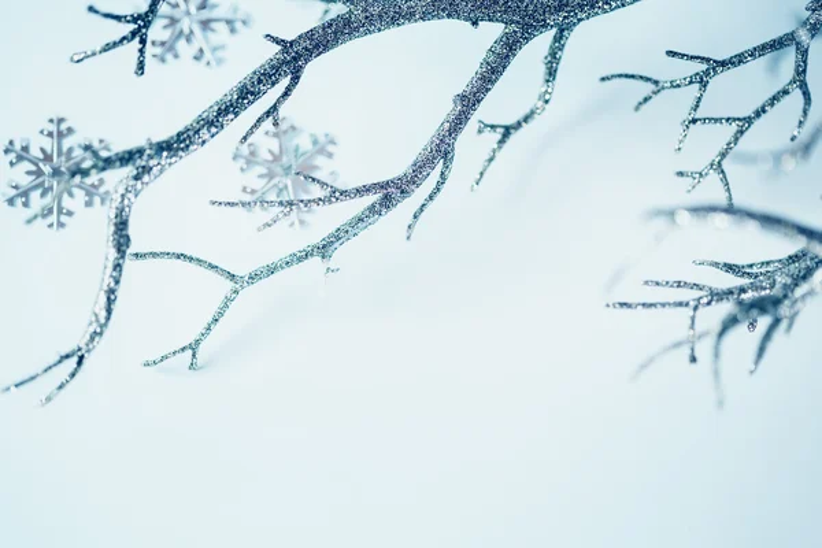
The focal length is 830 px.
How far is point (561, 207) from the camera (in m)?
0.313
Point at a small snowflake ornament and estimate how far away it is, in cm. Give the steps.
Pixel: (285, 167)
Edge pixels: (260, 229), (311, 133)
Size in pixels = sqrt((311 - 260)^2 + (229 - 133)^2) = 109 px
Physical size: about 4.0 cm
Depth = focal length * physical size / size in pixels = 830 * 4.0 / 109 = 30.5 cm
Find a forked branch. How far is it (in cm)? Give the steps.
Pixel: (534, 110)
Edge pixels: (471, 188), (573, 26)
Size in pixels = sqrt((573 - 471)^2 + (188 - 26)^2) = 191 px
Physical size: about 6.2 cm
Depth = focal length * physical size / size in pixels = 830 * 6.2 / 191 = 26.9 cm
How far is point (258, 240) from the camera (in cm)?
30.8
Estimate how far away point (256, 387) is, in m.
0.293
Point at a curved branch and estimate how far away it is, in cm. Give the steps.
Pixel: (380, 191)
Edge pixels: (147, 363), (536, 34)
Size in pixels = sqrt((536 - 147)^2 + (363 - 34)^2) = 509 px
Physical size: about 14.7 cm
Depth = focal length * physical size / size in pixels = 830 * 14.7 / 509 = 24.0 cm
